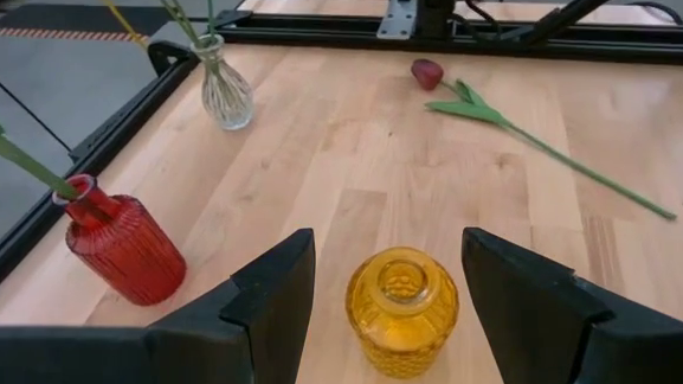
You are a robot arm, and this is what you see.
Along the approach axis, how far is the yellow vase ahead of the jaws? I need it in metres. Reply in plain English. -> Approx. 0.087 m.
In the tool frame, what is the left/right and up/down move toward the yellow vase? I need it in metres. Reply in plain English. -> The move is 0.019 m to the right and 0.086 m down.
